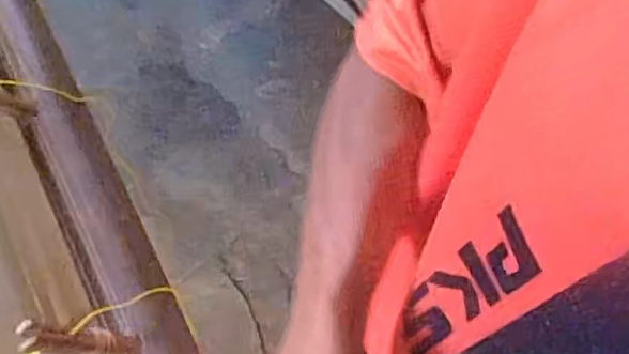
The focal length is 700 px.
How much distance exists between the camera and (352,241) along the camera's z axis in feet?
1.129

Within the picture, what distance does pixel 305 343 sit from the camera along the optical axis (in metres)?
0.317

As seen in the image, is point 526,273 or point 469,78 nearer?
point 526,273

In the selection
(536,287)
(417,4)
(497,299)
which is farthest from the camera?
(417,4)

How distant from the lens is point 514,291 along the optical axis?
11.58 inches

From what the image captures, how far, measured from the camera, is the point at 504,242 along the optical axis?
28.7 centimetres

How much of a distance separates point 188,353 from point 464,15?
256 millimetres

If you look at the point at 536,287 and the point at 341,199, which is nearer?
the point at 536,287

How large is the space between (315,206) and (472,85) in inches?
3.93

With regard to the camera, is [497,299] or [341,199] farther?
[341,199]

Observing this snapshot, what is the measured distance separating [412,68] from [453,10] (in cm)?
3.8

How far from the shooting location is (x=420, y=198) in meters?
0.363

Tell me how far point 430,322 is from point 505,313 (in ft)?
0.165

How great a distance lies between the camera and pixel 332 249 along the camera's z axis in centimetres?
34.3

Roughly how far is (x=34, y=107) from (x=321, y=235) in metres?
0.256

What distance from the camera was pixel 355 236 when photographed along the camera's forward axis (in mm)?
346

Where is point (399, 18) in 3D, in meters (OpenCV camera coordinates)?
(0.044, -0.082, 0.358)

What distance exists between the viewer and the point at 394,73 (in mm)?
365

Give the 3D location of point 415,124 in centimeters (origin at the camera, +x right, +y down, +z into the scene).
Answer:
(5.3, -2.8, 36.7)

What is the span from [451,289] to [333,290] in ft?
0.185

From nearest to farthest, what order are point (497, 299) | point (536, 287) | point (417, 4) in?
1. point (536, 287)
2. point (497, 299)
3. point (417, 4)

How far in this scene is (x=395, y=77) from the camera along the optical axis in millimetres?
366

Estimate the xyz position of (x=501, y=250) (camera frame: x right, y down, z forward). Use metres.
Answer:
(0.078, 0.031, 0.291)
